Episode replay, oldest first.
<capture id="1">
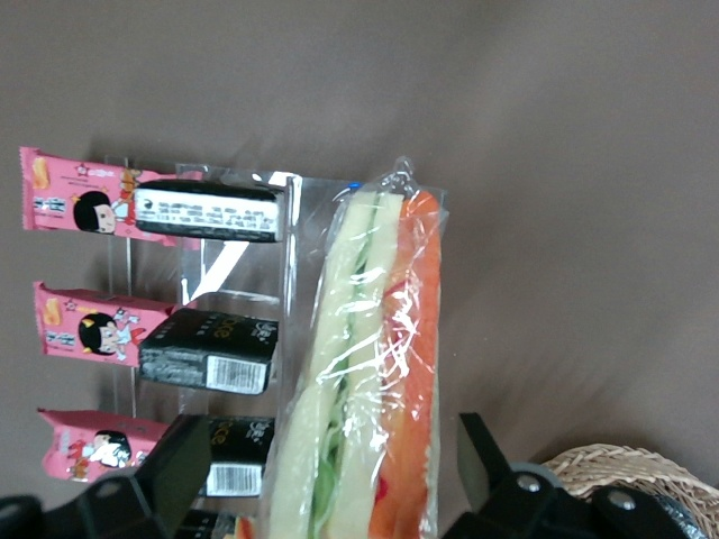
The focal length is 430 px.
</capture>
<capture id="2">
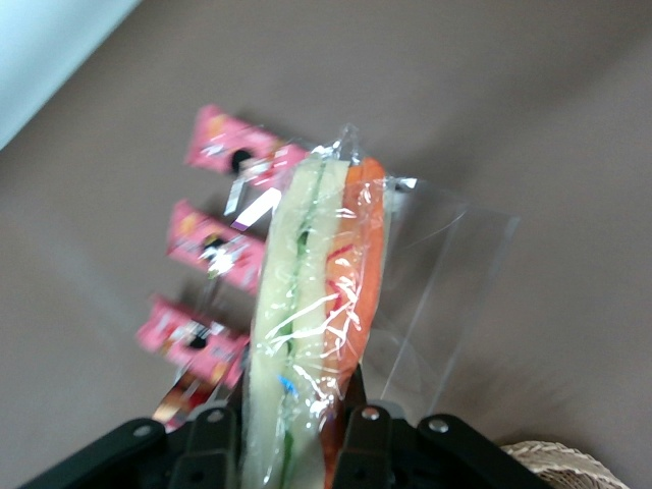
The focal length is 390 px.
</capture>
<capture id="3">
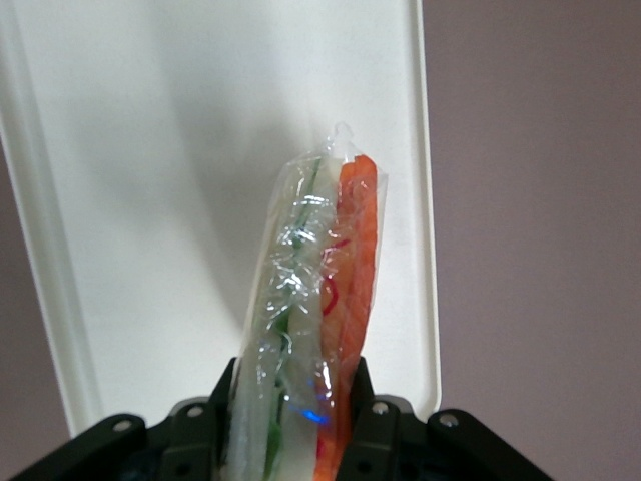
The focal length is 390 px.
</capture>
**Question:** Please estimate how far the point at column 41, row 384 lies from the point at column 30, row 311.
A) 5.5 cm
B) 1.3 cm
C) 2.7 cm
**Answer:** A) 5.5 cm

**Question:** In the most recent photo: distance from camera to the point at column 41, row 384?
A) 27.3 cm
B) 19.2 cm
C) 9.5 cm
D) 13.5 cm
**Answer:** A) 27.3 cm

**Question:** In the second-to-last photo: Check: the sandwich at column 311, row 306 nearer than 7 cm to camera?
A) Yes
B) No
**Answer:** B) No

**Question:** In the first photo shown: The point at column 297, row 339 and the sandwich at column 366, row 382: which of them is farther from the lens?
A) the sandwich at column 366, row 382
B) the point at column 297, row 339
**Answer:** B) the point at column 297, row 339

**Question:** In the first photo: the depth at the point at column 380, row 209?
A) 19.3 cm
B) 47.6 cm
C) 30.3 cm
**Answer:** A) 19.3 cm

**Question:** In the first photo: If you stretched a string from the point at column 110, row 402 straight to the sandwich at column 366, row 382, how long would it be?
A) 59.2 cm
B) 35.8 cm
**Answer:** B) 35.8 cm

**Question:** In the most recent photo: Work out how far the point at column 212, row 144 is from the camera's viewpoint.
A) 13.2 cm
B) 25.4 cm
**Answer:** B) 25.4 cm

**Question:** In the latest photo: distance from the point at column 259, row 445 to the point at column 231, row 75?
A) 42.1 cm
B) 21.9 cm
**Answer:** B) 21.9 cm

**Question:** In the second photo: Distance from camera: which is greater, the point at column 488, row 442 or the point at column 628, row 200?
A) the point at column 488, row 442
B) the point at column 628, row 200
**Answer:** B) the point at column 628, row 200

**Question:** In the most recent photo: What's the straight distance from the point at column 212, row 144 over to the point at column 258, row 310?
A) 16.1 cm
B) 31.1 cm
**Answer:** A) 16.1 cm

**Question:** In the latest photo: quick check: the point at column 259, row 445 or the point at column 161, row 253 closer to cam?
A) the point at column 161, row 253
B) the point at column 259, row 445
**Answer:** B) the point at column 259, row 445

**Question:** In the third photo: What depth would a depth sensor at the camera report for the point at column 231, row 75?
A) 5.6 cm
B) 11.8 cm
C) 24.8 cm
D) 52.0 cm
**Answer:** C) 24.8 cm

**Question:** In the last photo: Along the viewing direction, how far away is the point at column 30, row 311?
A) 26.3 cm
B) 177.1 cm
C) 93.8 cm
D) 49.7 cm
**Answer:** A) 26.3 cm

